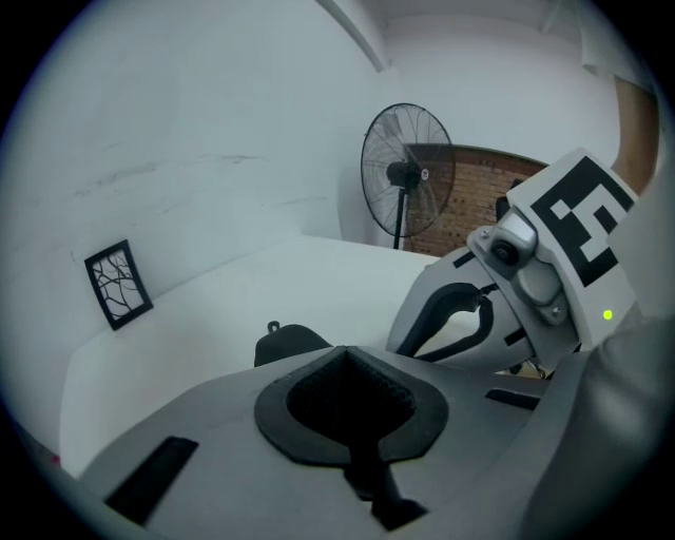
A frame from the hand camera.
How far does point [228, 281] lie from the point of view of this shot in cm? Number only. 31.8
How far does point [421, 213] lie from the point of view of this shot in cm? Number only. 103.3
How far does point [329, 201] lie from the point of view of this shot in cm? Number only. 75.9
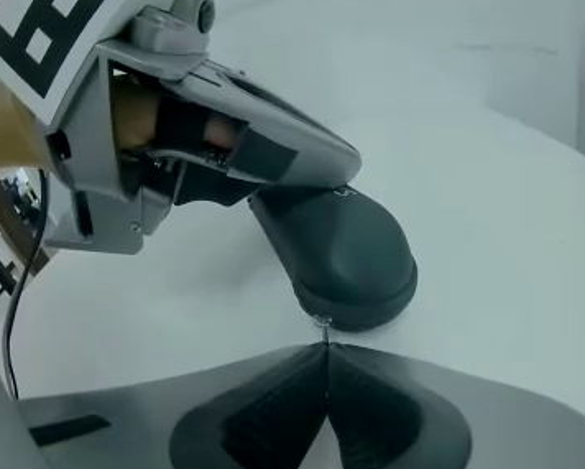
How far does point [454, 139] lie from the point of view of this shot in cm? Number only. 31.1
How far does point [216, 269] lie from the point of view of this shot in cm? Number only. 22.2
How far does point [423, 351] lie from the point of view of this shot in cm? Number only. 11.5
